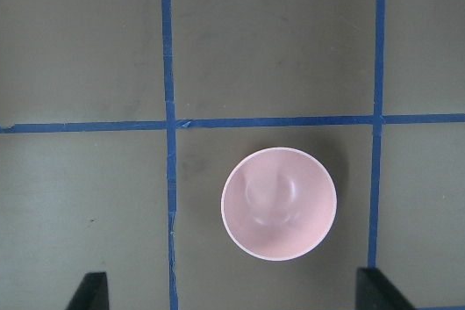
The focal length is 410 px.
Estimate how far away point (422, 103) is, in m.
0.461
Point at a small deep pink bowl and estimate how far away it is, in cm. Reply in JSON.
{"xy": [278, 199], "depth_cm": 46.9}
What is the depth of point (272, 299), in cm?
48.7
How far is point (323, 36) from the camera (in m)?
0.448
